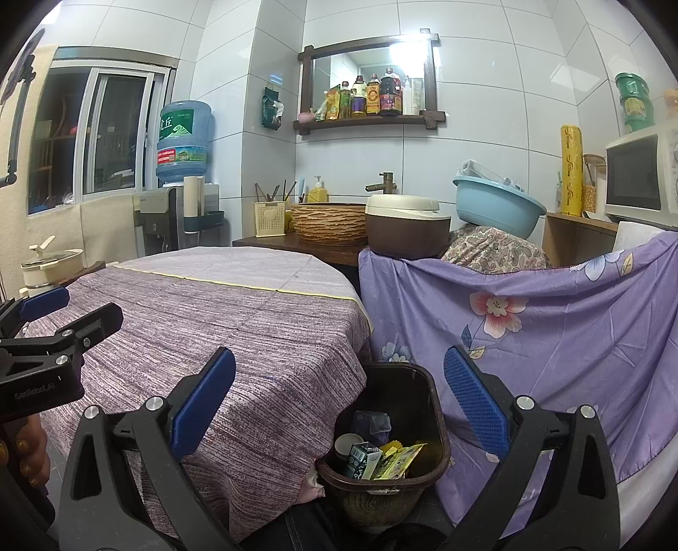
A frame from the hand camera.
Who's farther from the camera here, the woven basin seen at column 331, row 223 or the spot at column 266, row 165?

The spot at column 266, row 165

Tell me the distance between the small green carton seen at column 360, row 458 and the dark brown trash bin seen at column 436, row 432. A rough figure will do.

Approx. 144 mm

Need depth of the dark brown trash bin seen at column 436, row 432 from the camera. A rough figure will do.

Approx. 363 mm

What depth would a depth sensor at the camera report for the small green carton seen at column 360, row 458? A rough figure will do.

Approx. 385 mm

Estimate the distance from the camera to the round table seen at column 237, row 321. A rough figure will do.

Approx. 375 mm

